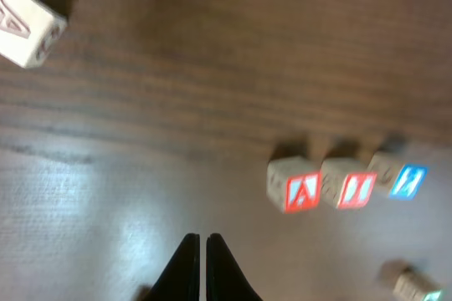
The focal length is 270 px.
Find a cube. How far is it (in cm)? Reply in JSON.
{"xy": [348, 181], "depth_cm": 21.4}
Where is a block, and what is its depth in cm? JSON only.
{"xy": [293, 185], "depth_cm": 20.1}
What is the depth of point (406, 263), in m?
0.325
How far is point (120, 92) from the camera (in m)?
0.178
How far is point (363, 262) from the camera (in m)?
0.304
